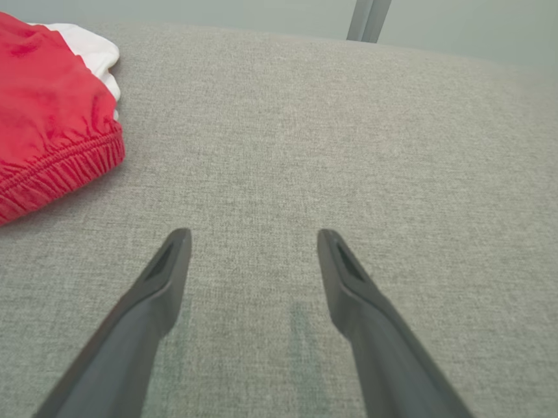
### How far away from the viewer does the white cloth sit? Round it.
23cm.

